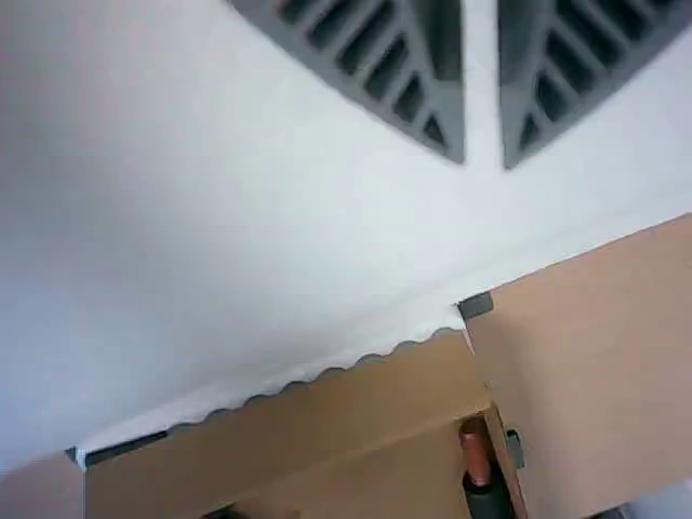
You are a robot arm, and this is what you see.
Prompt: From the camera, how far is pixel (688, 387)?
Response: 268 mm

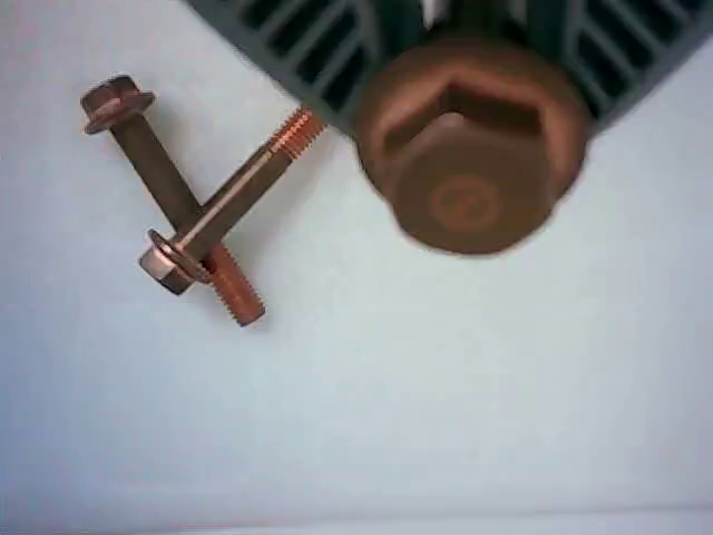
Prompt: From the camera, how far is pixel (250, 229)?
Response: 299 mm

